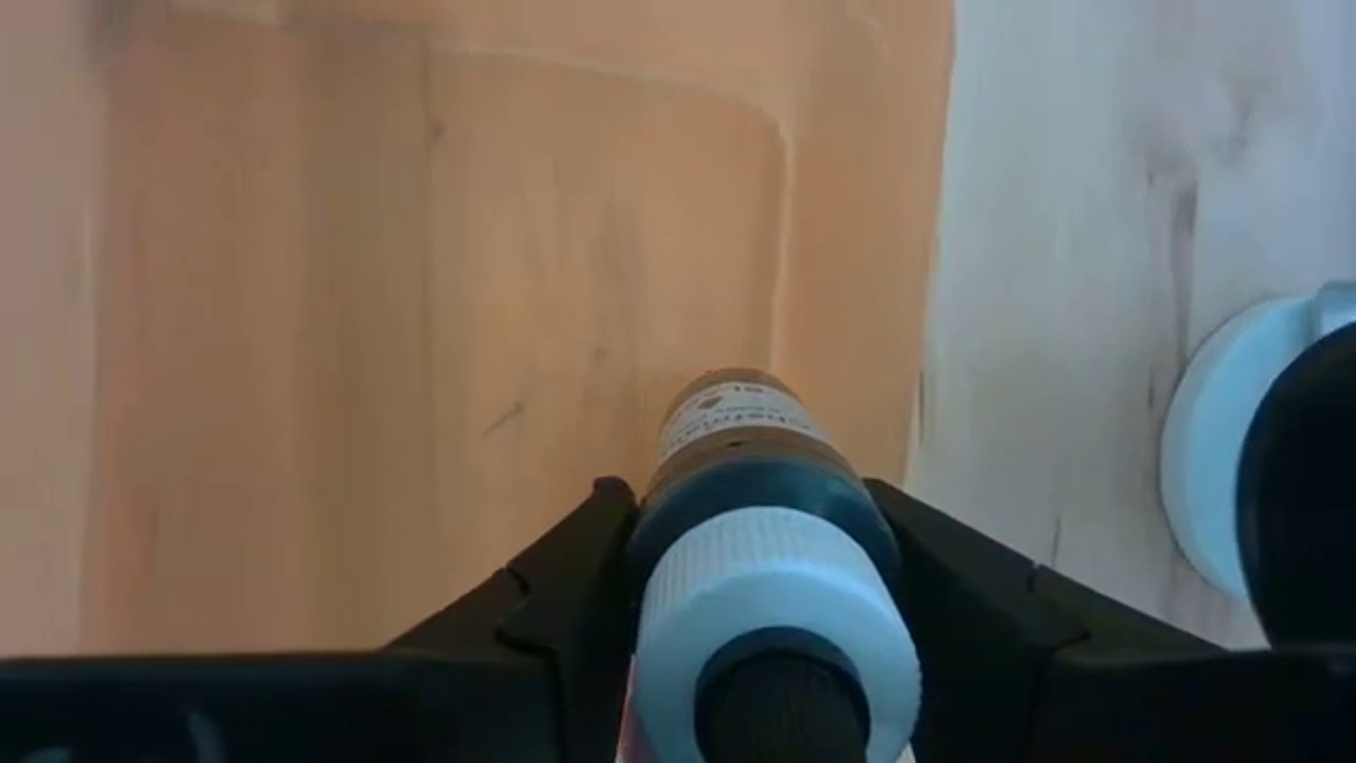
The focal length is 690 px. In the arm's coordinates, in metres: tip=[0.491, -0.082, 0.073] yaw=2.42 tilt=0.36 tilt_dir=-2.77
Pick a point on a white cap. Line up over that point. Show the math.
White cap: pixel (776, 615)
Going straight down, the gripper lands at: (747, 503)
Gap right in the picture: about -0.009 m (measured parallel to the ground, though from here the point appears right of the landing spot)
Gap up in the picture: about -0.002 m
Picture right, in the arm's axes = (cos(yaw), sin(yaw)) = (cos(2.42), sin(2.42)) = (-0.751, 0.661)
Picture up, in the arm's axes = (-sin(yaw), cos(yaw)) = (-0.661, -0.751)
Move = gap right * picture right + gap up * picture up = -0.009 * (-0.751, 0.661) + (-0.002) * (-0.661, -0.751) = (0.008, -0.004) m
Goal = tip + move = (0.491, -0.082) + (0.008, -0.004) = (0.499, -0.086) m
Distance to move = sqrt(0.008^2 + (-0.004)^2) = 0.009 m
Lined up to begin with (within 0.02 m)? 0.009 < 0.02, so yes
